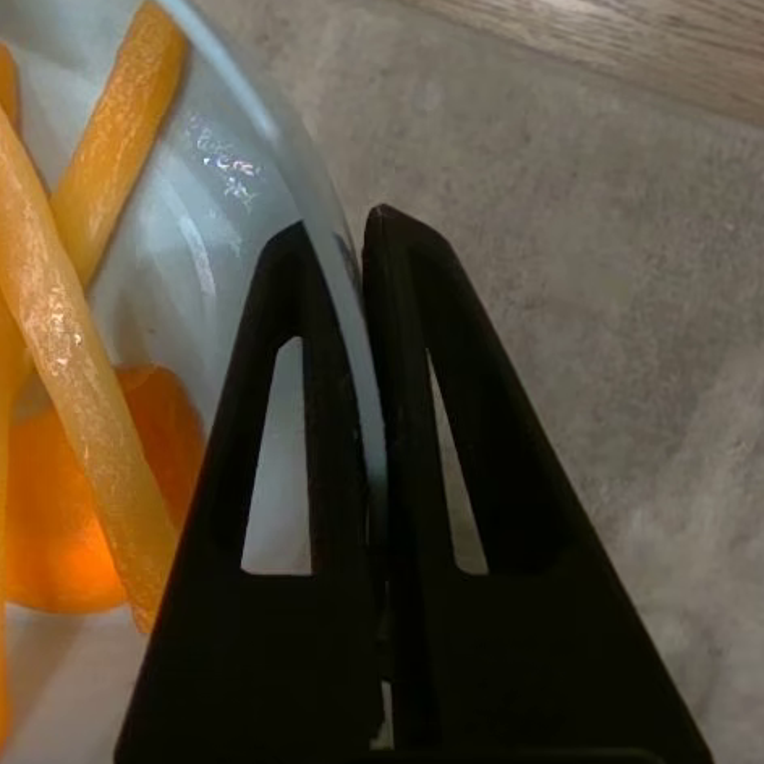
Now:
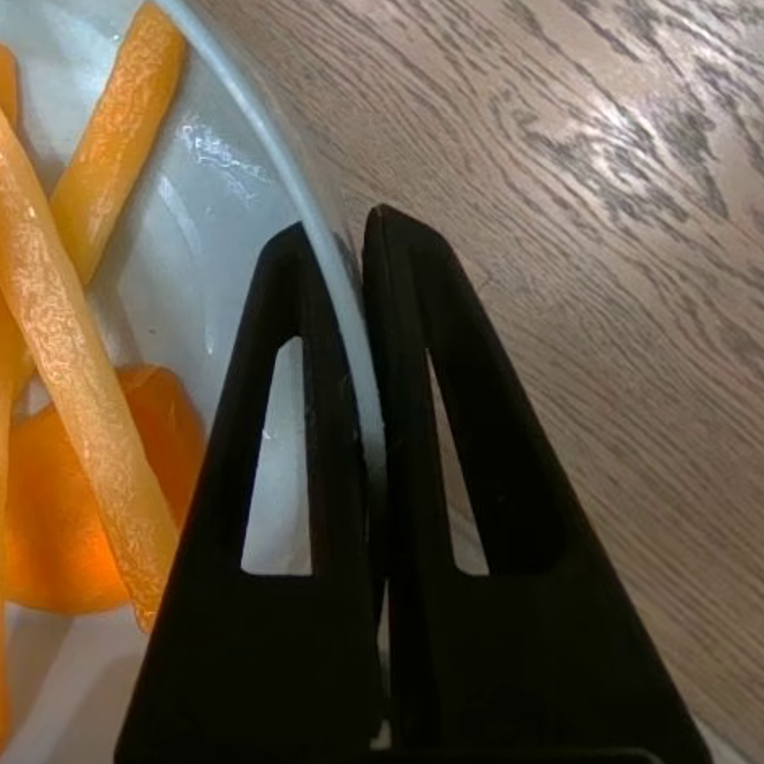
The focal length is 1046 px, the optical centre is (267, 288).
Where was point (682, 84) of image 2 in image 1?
out of view
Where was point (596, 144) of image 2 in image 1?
out of view
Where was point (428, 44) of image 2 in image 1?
out of view
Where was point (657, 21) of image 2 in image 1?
out of view
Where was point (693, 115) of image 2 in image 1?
out of view
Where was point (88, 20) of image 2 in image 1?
moved
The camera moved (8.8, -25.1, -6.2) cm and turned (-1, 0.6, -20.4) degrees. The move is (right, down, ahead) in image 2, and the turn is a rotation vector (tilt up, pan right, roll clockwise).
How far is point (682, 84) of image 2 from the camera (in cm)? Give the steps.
Match in image 1: out of view, so can't triangulate
Depth by eye ≈ 68.6 cm
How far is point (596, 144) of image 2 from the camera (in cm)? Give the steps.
Match in image 1: out of view, so can't triangulate
Depth by eye ≈ 70.1 cm
